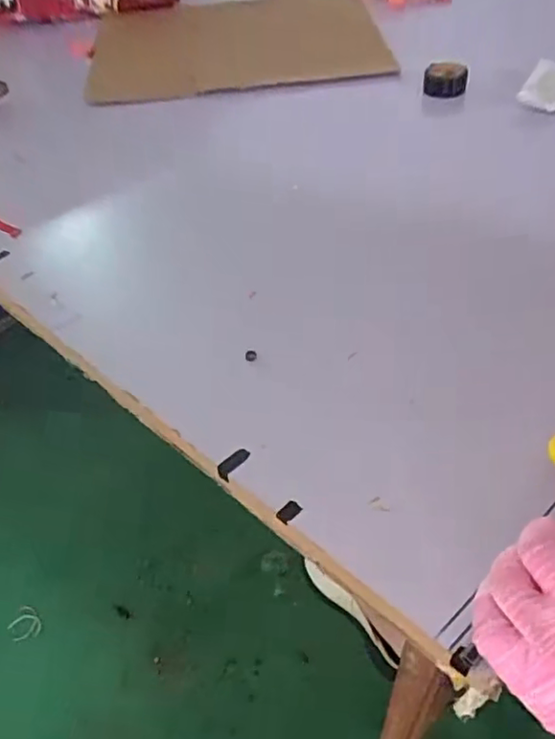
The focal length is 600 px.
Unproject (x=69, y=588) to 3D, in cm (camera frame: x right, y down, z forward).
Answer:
(-39.8, 42.1, 109.5)

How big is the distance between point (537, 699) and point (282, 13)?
38.57 inches

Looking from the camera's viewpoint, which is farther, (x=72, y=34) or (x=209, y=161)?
(x=72, y=34)

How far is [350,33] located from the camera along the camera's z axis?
3.215ft

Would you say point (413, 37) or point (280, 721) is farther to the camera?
point (413, 37)

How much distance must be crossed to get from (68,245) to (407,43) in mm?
692

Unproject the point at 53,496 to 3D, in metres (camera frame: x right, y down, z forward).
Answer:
(-0.449, 0.262, 1.182)

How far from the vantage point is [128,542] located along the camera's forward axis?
114.0 centimetres

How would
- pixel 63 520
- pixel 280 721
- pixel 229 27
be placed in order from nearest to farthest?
pixel 280 721, pixel 229 27, pixel 63 520

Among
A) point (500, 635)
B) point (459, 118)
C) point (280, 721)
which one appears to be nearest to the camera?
point (500, 635)

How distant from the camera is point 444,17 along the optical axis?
1013 millimetres

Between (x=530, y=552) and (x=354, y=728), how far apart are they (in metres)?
0.757

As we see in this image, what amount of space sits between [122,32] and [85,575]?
90.4cm

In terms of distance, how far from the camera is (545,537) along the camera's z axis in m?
0.255

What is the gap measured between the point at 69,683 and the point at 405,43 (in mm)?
1208

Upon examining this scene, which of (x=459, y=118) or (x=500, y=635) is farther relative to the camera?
(x=459, y=118)

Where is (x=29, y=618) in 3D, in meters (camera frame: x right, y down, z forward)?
(-0.450, 0.453, 1.028)

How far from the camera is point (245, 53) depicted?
1042mm

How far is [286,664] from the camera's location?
3.007ft

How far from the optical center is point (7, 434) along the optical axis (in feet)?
4.309

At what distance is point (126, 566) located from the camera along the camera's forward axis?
43.51 inches

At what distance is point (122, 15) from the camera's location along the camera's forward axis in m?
1.010

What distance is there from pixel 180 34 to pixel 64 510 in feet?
2.718
